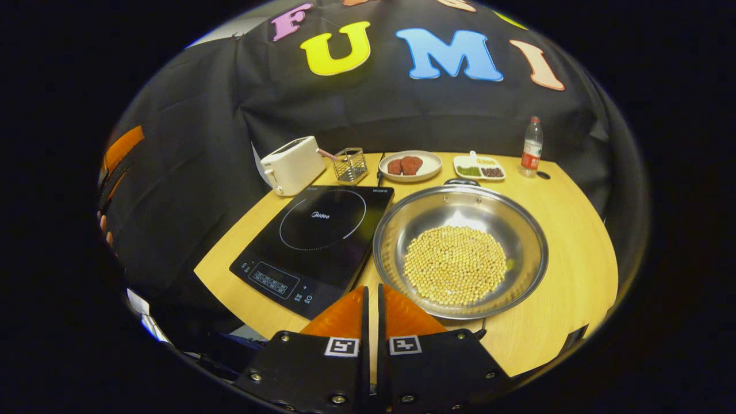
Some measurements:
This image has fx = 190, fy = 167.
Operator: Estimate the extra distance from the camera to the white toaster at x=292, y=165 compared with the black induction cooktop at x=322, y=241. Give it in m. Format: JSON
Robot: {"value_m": 0.214}
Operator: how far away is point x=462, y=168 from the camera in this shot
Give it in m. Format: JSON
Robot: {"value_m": 0.515}
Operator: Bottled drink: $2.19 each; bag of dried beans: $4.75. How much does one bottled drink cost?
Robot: One bottled drink costs $2.19.
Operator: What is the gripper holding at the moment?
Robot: The gripper doesn't appear to be holding anything.
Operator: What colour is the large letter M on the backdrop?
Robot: The letter M is blue.
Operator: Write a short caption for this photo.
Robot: Gripper facing a tabletop cooking setup
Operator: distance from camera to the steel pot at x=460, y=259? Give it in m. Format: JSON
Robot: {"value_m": 0.268}
